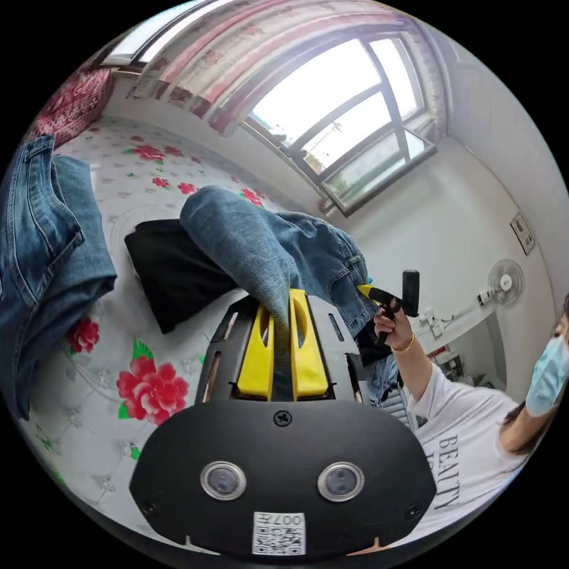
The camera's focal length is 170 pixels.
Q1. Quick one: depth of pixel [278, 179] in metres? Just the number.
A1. 1.34

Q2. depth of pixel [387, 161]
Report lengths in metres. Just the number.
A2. 1.41

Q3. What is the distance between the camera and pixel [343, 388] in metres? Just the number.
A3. 0.06

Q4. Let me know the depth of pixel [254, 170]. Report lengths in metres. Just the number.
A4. 1.17

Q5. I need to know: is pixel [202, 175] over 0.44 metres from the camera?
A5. Yes

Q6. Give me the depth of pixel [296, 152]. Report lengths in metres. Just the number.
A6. 1.36

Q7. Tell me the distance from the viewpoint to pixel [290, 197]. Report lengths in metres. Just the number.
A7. 1.59

